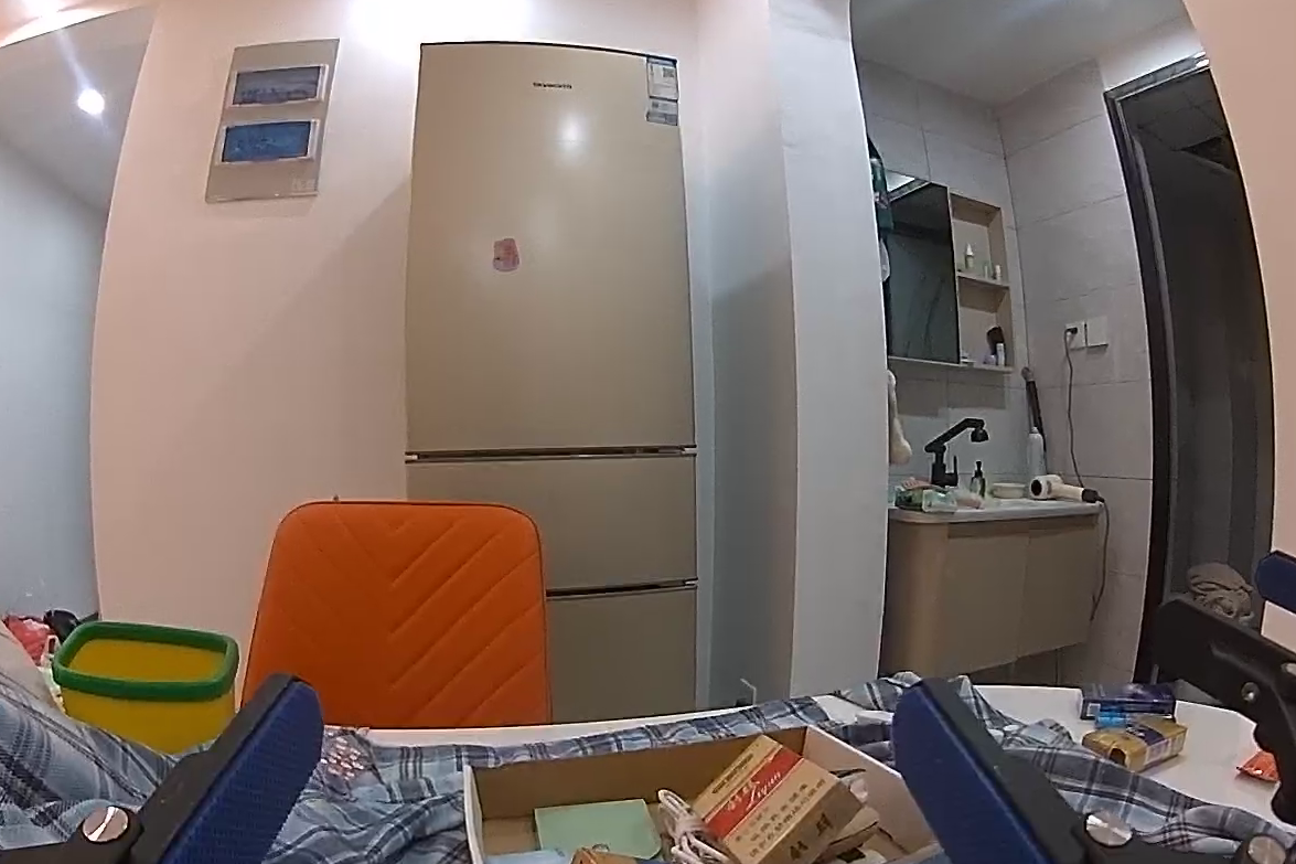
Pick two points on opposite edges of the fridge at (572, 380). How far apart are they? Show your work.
Physical size: about 51.2 cm
Edge pixels: (407, 382), (692, 380)
Size in the image = sqrt((692 - 407)^2 + (382 - 380)^2) = 285 px
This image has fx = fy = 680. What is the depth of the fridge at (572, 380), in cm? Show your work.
Depth = focal length * physical size / size in the image = 680 * 51.2 / 285 = 122.2 cm
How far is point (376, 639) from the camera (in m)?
0.73
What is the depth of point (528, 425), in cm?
117.2
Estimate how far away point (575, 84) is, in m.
1.17
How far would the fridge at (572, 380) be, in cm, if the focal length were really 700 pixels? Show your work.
Depth = focal length * physical size / size in the image = 700 * 51.2 / 285 = 125.8 cm
